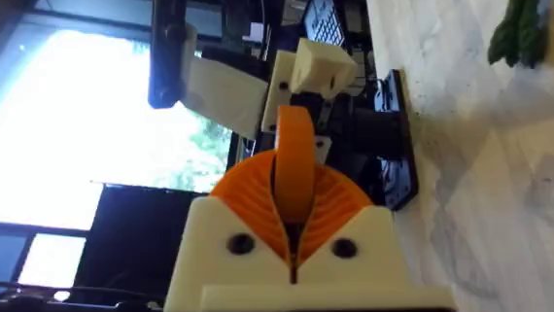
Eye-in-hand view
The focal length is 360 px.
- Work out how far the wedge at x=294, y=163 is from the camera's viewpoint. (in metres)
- 0.175 m
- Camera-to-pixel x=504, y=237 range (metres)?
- 0.275 m
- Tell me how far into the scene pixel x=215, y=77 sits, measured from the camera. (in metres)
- 0.348 m
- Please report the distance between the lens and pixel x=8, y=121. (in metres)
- 2.676 m
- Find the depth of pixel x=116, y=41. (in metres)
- 3.165 m
